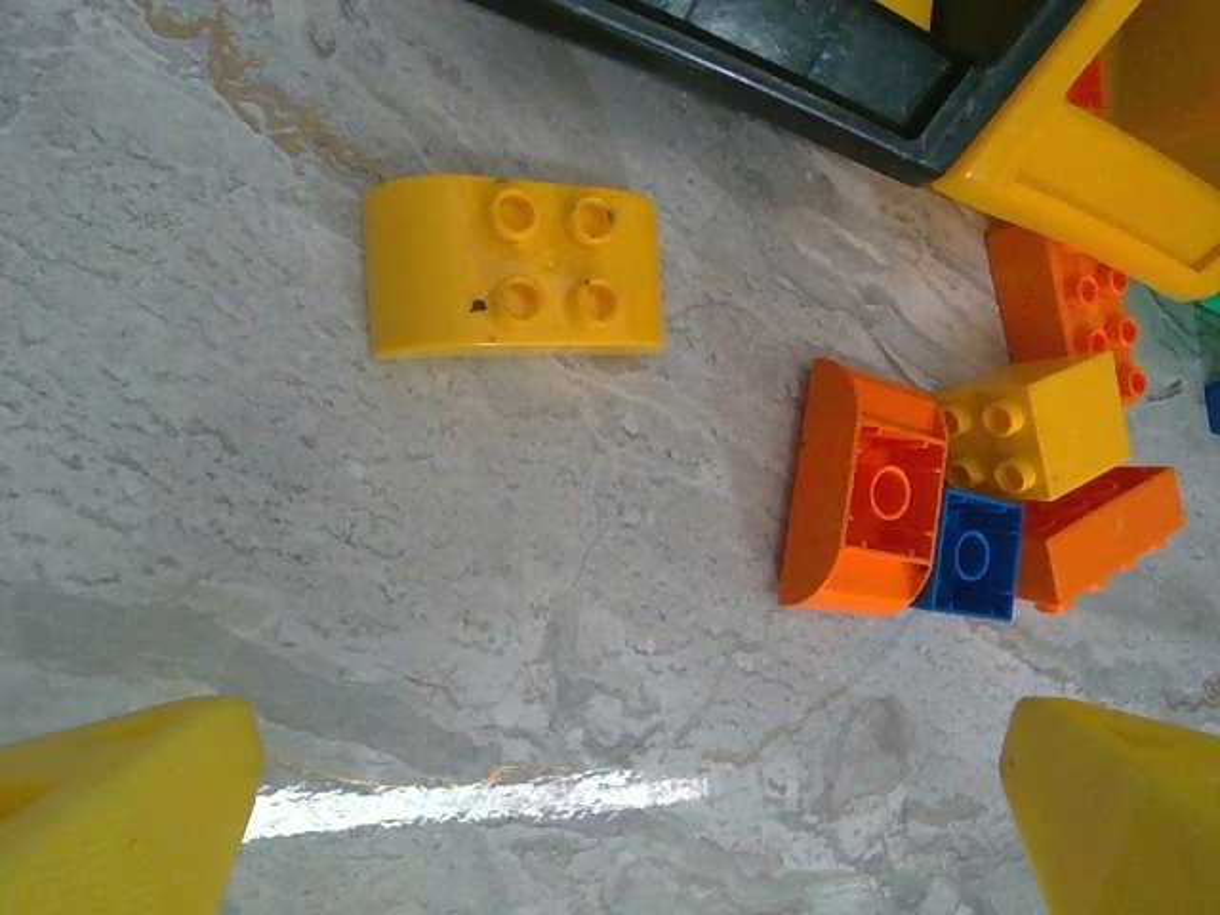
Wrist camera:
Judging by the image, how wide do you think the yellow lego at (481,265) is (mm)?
approx. 31 millimeters
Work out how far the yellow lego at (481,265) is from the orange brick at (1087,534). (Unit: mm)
approx. 175 millimeters
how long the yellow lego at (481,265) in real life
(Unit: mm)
approx. 59 millimeters
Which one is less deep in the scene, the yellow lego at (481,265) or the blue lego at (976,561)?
the yellow lego
